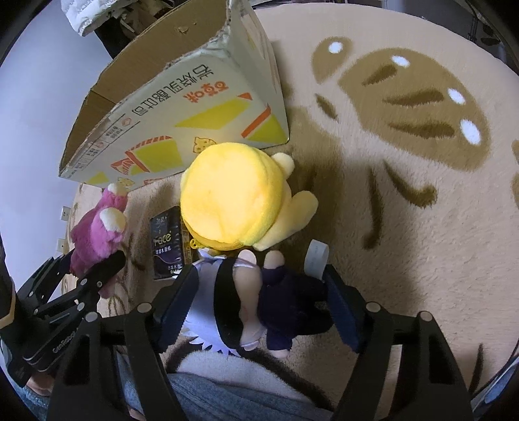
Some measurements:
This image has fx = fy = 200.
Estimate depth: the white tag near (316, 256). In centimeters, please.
10.5 centimeters
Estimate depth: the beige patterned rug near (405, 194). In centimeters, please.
11.3 centimeters
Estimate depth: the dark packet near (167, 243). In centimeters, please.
16.5 centimeters
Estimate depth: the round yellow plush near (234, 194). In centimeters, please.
12.0 centimeters
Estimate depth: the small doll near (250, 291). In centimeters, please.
10.9 centimeters
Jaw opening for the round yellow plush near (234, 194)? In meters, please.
0.064 meters
